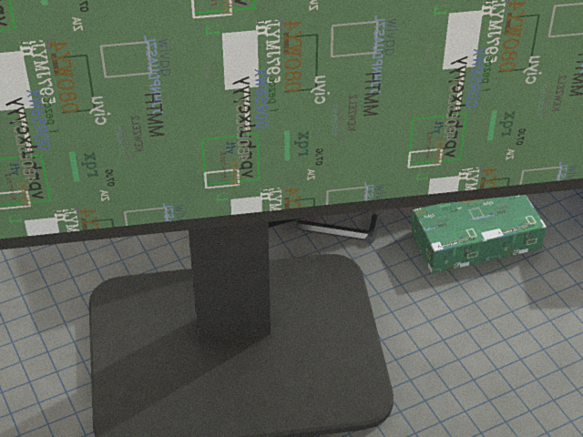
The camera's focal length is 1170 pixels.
The direct distance between the hex key at pixel <342, 230> and the point at <78, 248> works out to 22.1 cm.
From where the picture was taken, the hex key at pixel <342, 230> is about 97.9 cm away.
From the lens, the box at pixel <475, 231> is about 95.1 cm away.
Seen from the camera, the point at <274, 238> lies at a depth of 98.4 cm.
The scene depth at the point at <576, 167> is 80.1 cm.
Seen from the camera, the point at <78, 248> lies at a depth of 97.5 cm.
